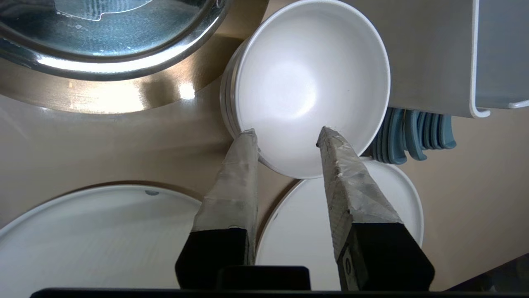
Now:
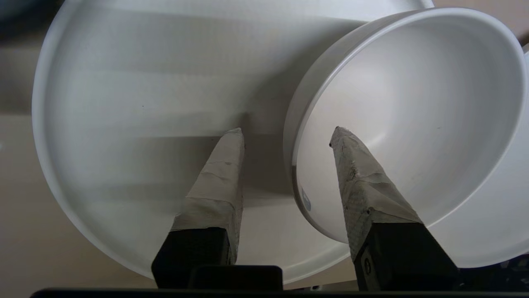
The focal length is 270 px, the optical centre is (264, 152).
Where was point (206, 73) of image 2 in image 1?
[73, 280]
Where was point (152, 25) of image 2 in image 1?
[29, 268]
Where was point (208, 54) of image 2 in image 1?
[71, 269]
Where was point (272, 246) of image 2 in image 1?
out of view
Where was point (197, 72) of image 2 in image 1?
[66, 281]
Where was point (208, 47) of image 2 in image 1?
[70, 266]
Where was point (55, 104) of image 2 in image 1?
out of view
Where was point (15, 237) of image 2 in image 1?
out of view
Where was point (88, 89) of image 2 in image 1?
out of view
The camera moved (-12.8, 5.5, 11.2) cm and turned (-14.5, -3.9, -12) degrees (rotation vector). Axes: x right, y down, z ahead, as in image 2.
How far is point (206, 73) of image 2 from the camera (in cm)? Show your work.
In image 1: (73, 280)
Lens distortion: small
Corrected for the turn = (73, 280) rotated by (14.5, 3.9, 12) degrees = (97, 166)
Shift in x = 97 - 206 = -109 px
Pixels from centre = 97 - 264 = -167 px
Depth = (focal length * move right - pixels from centre * move ahead) / shift = (270 * (-12.8) - (-167) * 11.2) / (-109) = (-3456 - (-1870.4)) / (-109) = -1585.6 / (-109) = 14.5 cm
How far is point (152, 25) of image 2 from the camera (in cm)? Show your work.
In image 1: (29, 268)
Lens distortion: small
Corrected for the turn = (29, 268) rotated by (14.5, 3.9, 12) degrees = (60, 147)
Shift in y = 147 - 25 = 122 px
Pixels from centre = 147 - 152 = -5 px
Depth = (focal length * move down - pixels from centre * move ahead) / shift = (270 * 5.5 - (-5) * 11.2) / 122 = (1485 - (-56)) / 122 = 1541 / 122 = 12.6 cm
